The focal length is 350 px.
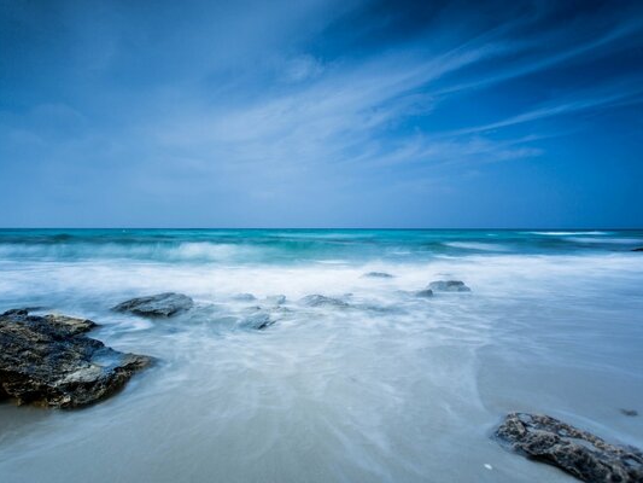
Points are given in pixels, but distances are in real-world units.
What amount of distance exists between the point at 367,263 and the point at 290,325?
33.7 feet

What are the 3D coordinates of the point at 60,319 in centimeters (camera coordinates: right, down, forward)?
(-359, 108, 484)

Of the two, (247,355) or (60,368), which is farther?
(247,355)

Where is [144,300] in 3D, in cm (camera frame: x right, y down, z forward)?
(-324, 107, 641)

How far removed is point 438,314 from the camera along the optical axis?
6139 mm

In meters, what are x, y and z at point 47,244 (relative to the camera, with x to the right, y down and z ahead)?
(-17.36, 0.20, 22.24)

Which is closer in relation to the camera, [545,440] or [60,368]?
[545,440]

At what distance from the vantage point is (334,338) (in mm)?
4793

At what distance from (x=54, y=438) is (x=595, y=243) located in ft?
122

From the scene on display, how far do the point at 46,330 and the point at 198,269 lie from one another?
9.17 m

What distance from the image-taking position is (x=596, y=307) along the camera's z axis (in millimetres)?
6792

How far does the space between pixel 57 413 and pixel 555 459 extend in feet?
11.7

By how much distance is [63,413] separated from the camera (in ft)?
9.09

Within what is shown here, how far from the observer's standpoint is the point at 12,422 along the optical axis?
8.72ft

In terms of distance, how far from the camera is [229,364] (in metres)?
3.93

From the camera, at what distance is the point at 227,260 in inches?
626

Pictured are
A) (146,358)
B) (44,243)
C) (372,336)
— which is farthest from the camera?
(44,243)

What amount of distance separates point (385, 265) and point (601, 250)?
17402mm

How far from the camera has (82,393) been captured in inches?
116

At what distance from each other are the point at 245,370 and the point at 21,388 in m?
1.88

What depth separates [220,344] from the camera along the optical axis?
456cm

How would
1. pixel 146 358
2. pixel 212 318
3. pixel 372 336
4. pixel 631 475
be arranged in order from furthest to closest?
pixel 212 318 → pixel 372 336 → pixel 146 358 → pixel 631 475
